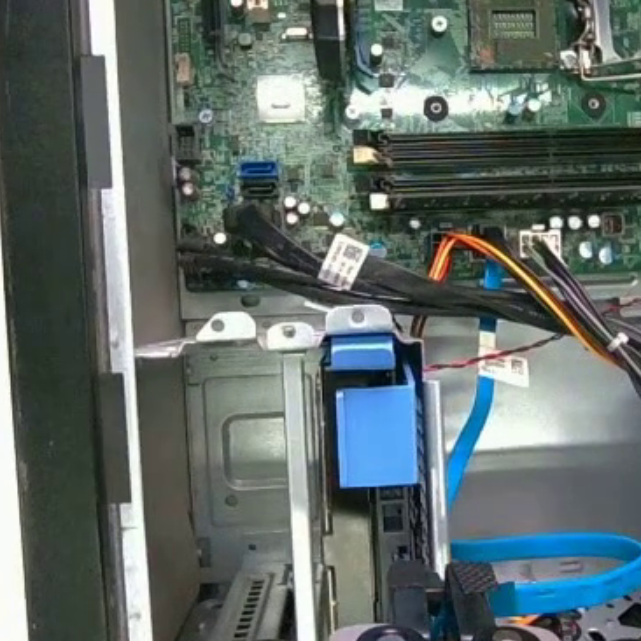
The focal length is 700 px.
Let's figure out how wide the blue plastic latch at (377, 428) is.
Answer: The blue plastic latch at (377, 428) has a width of 21 mm.
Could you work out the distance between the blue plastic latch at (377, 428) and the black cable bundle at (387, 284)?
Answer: A straight line from the blue plastic latch at (377, 428) to the black cable bundle at (387, 284) would be 84 mm long.
